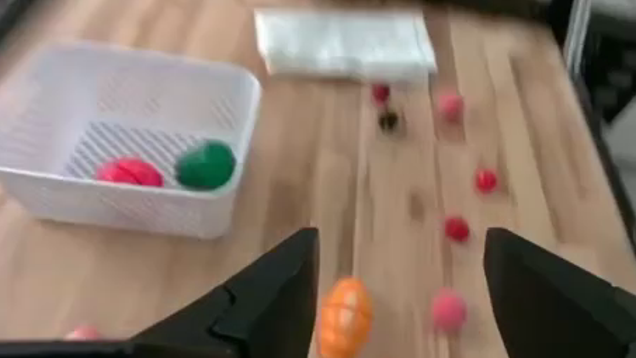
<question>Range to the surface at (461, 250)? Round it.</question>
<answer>About 44 cm.</answer>
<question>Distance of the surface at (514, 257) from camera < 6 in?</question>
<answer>Yes.</answer>
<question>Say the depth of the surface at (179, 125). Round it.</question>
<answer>About 49 cm.</answer>
